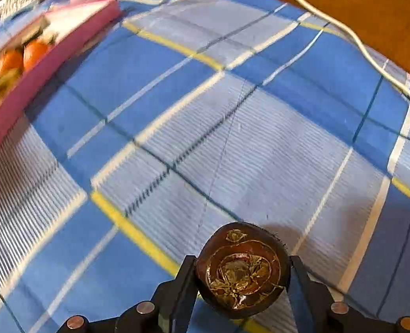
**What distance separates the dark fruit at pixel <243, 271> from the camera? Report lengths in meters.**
0.096m

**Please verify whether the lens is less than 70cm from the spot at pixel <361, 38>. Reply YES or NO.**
YES

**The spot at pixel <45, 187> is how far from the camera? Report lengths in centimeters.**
15.7cm

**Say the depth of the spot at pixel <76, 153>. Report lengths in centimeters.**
17.2cm

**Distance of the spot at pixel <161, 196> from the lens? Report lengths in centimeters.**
15.4cm

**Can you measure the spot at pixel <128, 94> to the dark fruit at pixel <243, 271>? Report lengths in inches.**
6.9in

